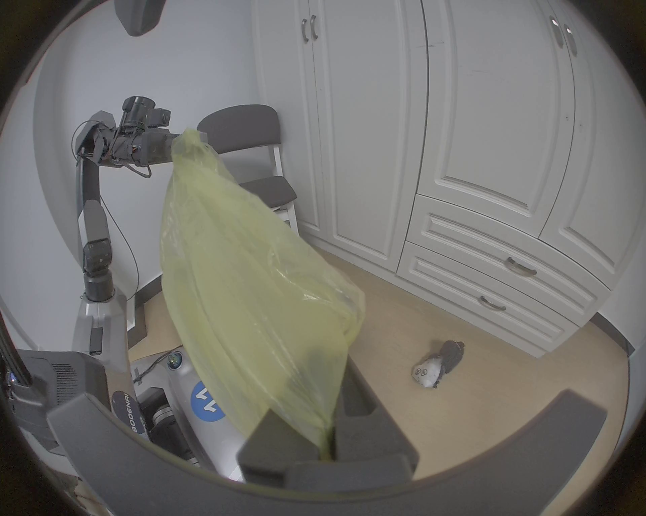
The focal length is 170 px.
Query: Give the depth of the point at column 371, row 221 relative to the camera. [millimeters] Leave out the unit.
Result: 678
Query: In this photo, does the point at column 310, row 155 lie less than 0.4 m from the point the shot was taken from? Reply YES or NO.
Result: NO.
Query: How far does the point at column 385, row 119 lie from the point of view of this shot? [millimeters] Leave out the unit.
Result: 419
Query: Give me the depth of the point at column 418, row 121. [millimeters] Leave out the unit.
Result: 365
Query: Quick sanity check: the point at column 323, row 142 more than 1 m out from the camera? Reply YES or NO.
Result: NO.
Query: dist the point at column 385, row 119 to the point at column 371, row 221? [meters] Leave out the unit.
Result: 0.374
